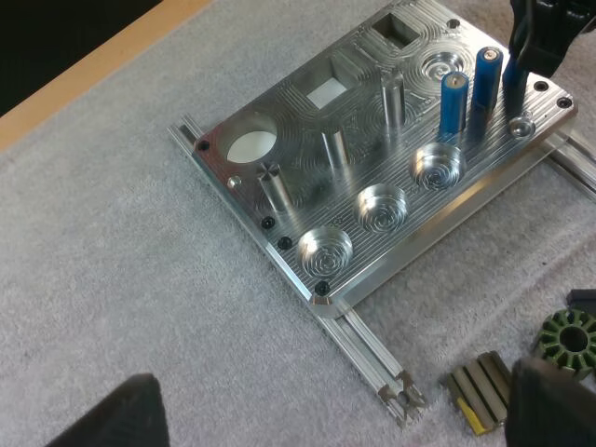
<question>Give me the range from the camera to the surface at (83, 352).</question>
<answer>462 mm.</answer>
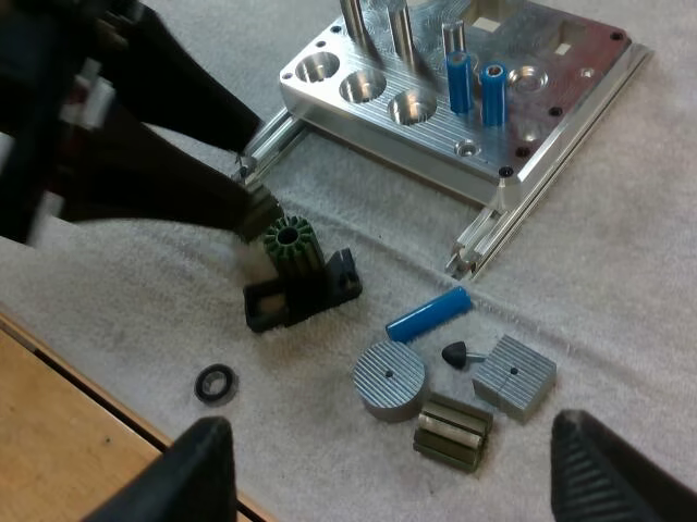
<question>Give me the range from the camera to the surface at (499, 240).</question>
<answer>510 mm.</answer>
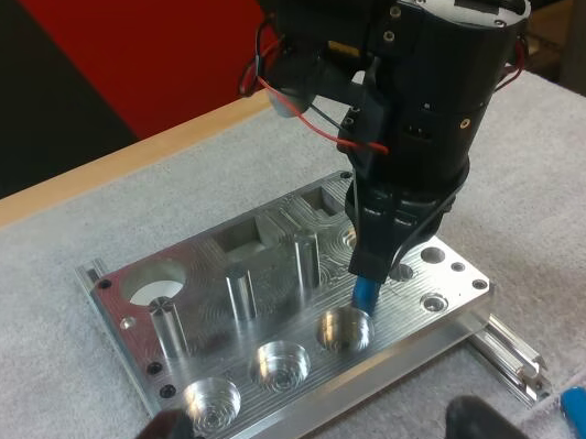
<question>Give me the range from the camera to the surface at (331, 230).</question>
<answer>527 mm.</answer>
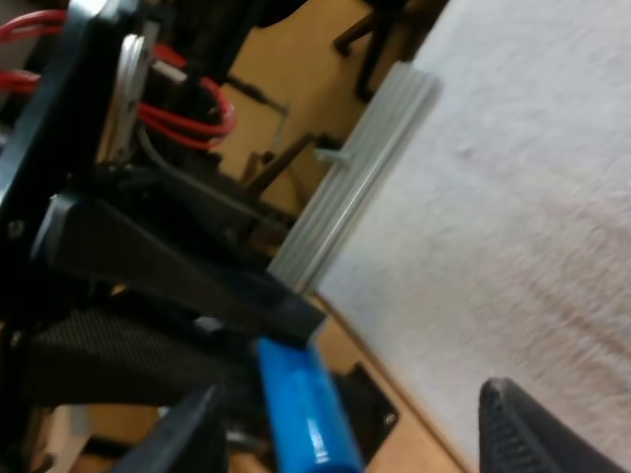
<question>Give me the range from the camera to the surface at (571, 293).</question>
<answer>446 mm.</answer>
